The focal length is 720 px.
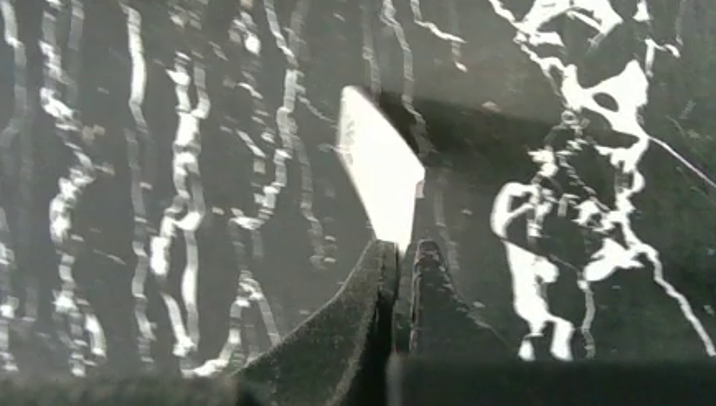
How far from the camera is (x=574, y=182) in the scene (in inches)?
8.84

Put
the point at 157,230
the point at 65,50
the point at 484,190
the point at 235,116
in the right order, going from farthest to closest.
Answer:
the point at 65,50
the point at 157,230
the point at 235,116
the point at 484,190

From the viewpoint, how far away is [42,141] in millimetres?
465

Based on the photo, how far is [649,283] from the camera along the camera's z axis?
0.693ft

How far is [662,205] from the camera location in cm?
20.6

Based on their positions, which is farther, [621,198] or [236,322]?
[236,322]

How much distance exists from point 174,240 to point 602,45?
245 millimetres

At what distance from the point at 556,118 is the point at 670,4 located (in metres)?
0.049

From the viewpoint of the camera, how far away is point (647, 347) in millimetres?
213

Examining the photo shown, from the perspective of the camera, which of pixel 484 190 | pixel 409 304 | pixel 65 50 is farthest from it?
pixel 65 50

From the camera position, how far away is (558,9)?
22.2cm

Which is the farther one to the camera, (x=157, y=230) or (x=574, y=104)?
(x=157, y=230)

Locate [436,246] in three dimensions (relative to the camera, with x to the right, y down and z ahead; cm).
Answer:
(3.0, 1.6, 26.5)

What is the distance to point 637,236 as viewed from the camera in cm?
21.2

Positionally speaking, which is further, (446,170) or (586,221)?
(446,170)

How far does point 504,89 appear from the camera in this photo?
23.9 centimetres

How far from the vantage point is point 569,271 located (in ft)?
0.751

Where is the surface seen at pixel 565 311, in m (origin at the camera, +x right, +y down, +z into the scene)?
(0.069, 0.036, 0.232)

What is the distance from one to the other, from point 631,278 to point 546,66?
0.073m

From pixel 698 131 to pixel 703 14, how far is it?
0.033 m

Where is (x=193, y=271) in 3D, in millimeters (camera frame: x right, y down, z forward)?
(-80, 34, 369)

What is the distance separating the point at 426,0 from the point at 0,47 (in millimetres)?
350

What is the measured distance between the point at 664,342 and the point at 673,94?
0.246 feet
